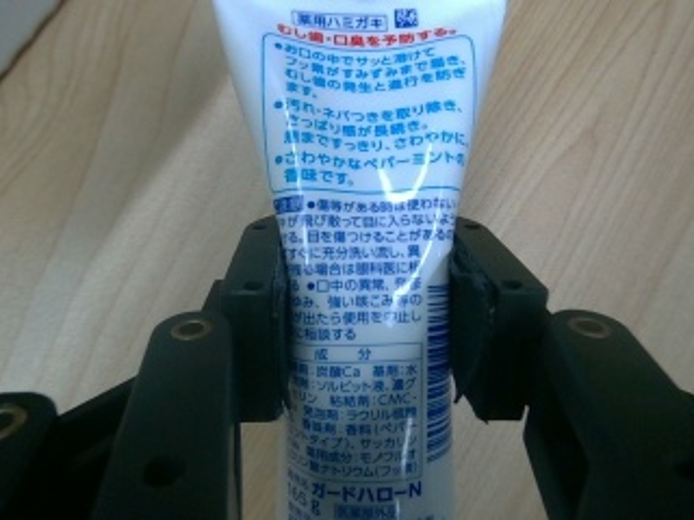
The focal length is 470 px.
1. Give the depth of the white toothpaste tube near (361, 139) relative to the camera. (in mm)
Approx. 84 millimeters
2. Can you see the tabletop? Yes or no?
Yes
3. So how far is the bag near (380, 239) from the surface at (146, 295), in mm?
I can't spot any bag.
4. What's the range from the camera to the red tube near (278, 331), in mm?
No red tube in view, so I can't say.
